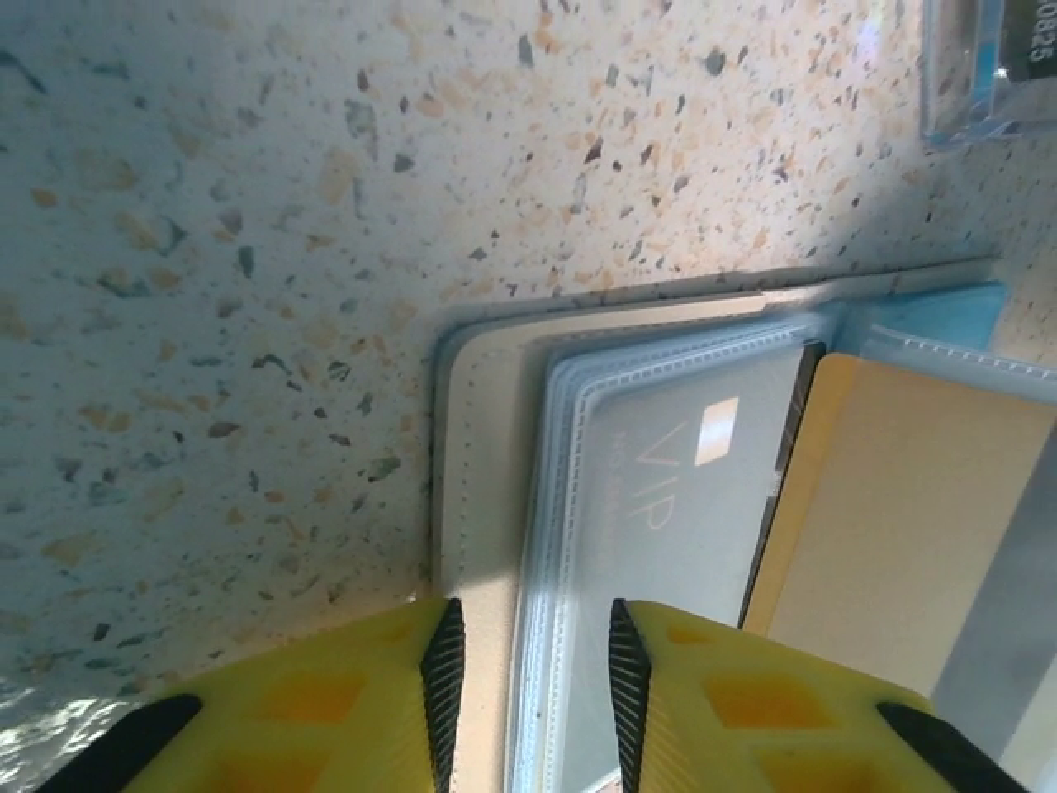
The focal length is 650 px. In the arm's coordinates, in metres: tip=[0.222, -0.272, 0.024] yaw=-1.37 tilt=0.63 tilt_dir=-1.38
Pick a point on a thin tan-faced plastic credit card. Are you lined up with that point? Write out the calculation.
Thin tan-faced plastic credit card: pixel (909, 529)
Spot straight below the gripper: (515, 608)
Error right in the image ≈ 0.069 m
Error up in the image ≈ -0.001 m
Image right, in the arm's axes = (cos(yaw), sin(yaw)) = (cos(-1.37), sin(-1.37)) = (0.199, -0.980)
Image up, in the arm's axes = (-sin(yaw), cos(yaw)) = (0.980, 0.199)
Move = error right × image right + error up × image up = 0.069 × (0.199, -0.980) + (-0.001) × (0.980, 0.199) = (0.013, -0.068) m
Target = tip + move = (0.222, -0.272) + (0.013, -0.068) = (0.235, -0.340) m
Length of the move = √(0.013² + (-0.068)²) = 0.069 m
Lined up (within 0.02 m)? 0.069 ≥ 0.02, so no
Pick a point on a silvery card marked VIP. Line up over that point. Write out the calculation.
Silvery card marked VIP: pixel (661, 479)
Spot straight below the gripper: (515, 608)
Error right in the image ≈ 0.026 m
Error up in the image ≈ 0.015 m
Image right, in the arm's axes = (cos(yaw), sin(yaw)) = (cos(-1.37), sin(-1.37)) = (0.199, -0.980)
Image up, in the arm's axes = (-sin(yaw), cos(yaw)) = (0.980, 0.199)
Move = error right × image right + error up × image up = 0.026 × (0.199, -0.980) + 0.015 × (0.980, 0.199) = (0.020, -0.022) m
Target = tip + move = (0.222, -0.272) + (0.020, -0.022) = (0.242, -0.294) m
Length of the move = √(0.020² + (-0.022)²) = 0.030 m
Already lined up (within 0.02 m)? 0.030 ≥ 0.02, so no
